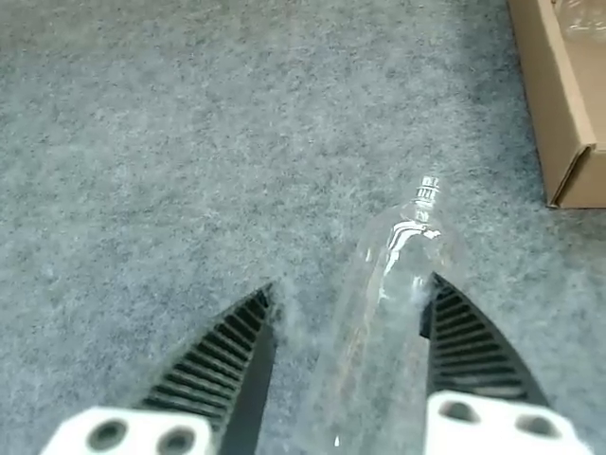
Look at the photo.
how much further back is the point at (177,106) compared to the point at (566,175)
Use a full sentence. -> Depth-wise, the point at (177,106) exceeds the point at (566,175) by 3.9 inches.
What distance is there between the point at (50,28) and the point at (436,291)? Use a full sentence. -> The distance separating the point at (50,28) and the point at (436,291) is roughly 14.5 inches.
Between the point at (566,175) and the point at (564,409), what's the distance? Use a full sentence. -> From the point at (566,175) to the point at (564,409) it is 3.4 inches.
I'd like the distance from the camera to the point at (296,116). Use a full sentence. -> In this image, the depth of the point at (296,116) is roughly 9.5 inches.
